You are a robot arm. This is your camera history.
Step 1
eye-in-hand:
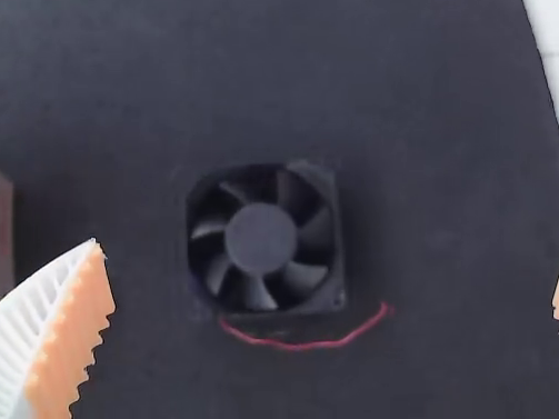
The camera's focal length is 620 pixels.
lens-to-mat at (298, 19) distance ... 44.1 cm
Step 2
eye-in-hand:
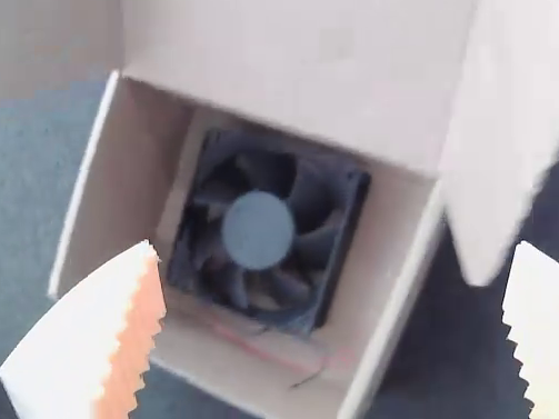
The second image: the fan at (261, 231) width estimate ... 9.7 cm
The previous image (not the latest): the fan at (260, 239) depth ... 35.9 cm
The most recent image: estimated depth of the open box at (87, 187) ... 28.9 cm
